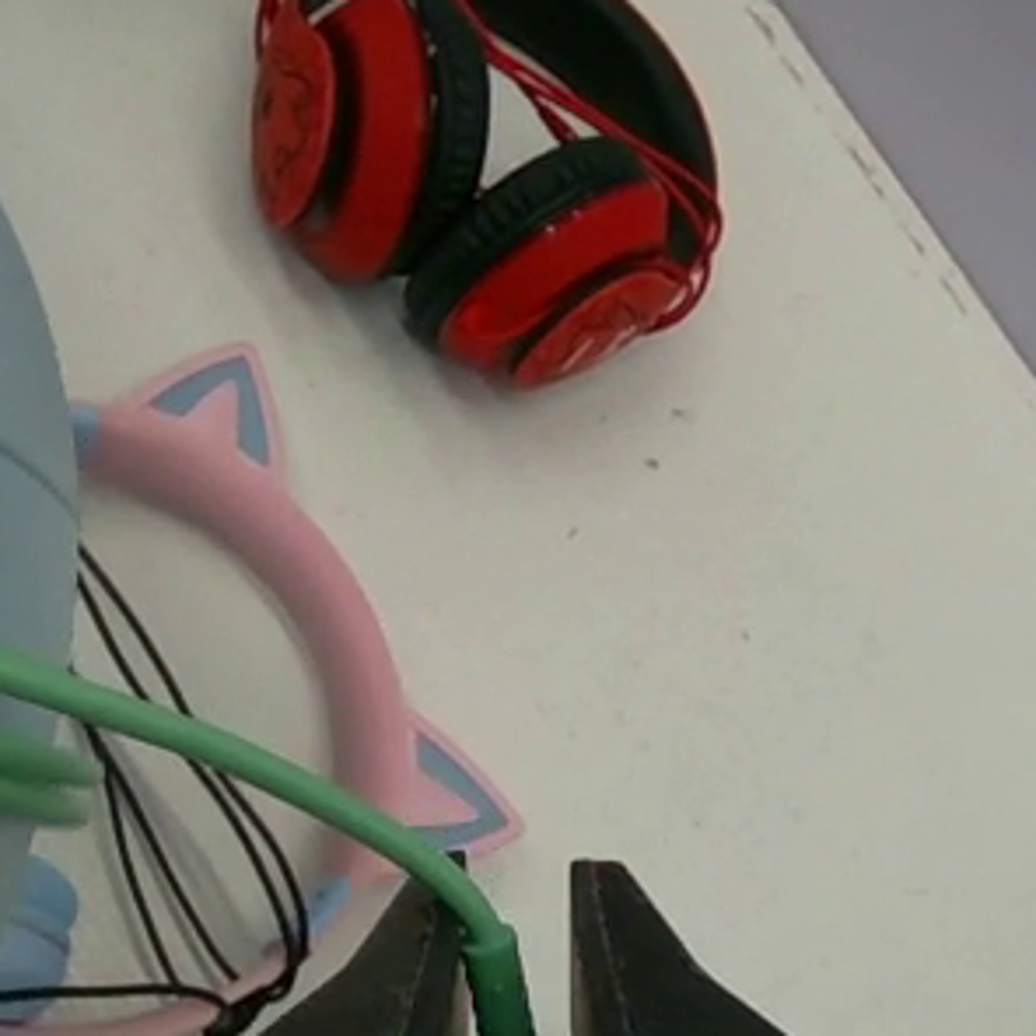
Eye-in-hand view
> Does the ear cup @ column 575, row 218 have a width smaller than 2 cm?
no
> In the picture, would the ear cup be moved right or left to get to the pink cat-ear headphones?
left
> To get the pink cat-ear headphones onto the ear cup, is the required image direction down or up?
up
